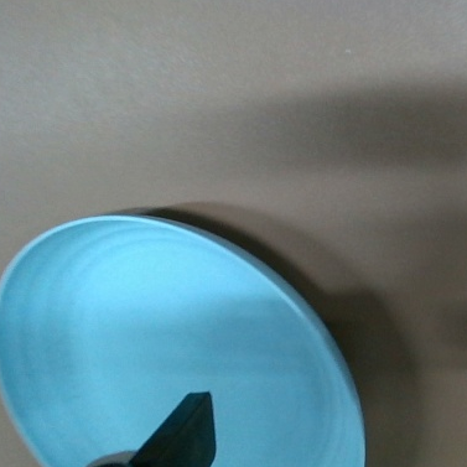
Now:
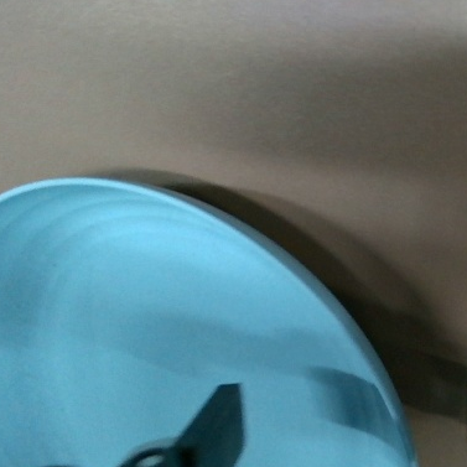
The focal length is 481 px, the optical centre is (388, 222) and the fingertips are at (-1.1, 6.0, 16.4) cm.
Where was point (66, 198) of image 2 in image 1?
[81, 235]
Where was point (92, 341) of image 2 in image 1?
[112, 350]
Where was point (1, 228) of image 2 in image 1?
[35, 269]
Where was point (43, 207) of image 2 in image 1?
[65, 245]
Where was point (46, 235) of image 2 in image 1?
[68, 268]
